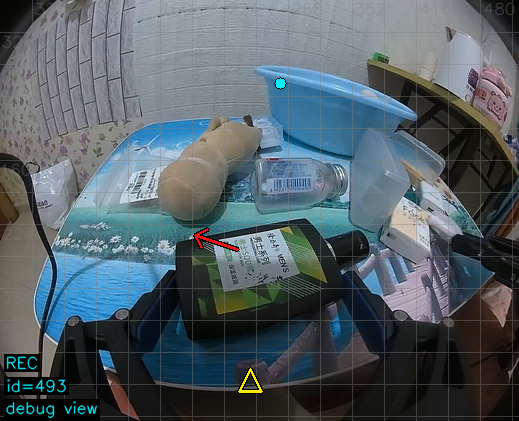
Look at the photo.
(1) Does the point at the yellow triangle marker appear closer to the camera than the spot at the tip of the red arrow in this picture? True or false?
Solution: True
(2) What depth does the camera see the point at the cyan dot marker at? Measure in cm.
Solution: 19.4 centimeters
